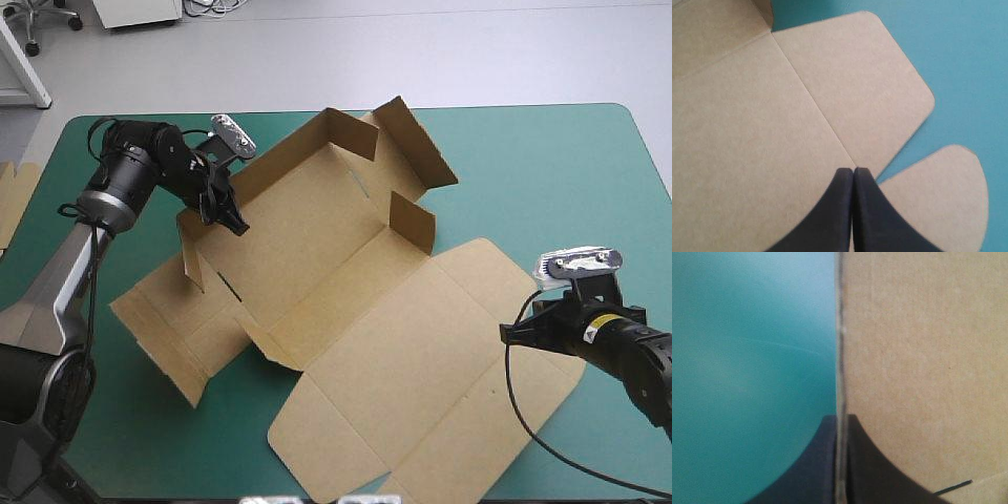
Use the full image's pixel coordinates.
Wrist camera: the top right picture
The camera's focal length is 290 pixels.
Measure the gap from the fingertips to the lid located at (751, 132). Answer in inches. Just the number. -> 7
